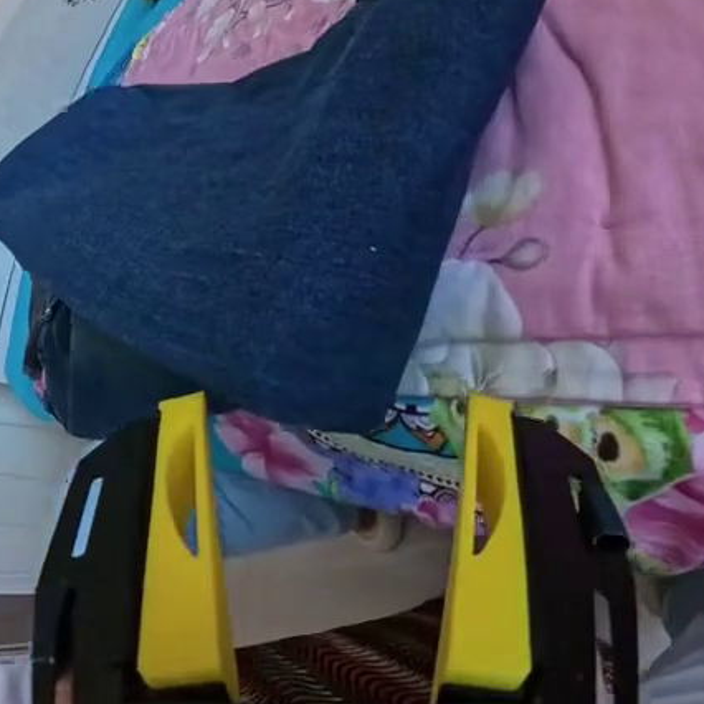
### Which is at less depth: pixel (53, 15) or pixel (425, 390)? Tell me briefly.
Pixel (425, 390) sits closer.

### How far is pixel (650, 480) from where the picture was taken? Tell me briefly.
Pixel (650, 480) sits about 14.7 cm away.

### camera to pixel (592, 121) longer than camera to pixel (448, 442)?
No.

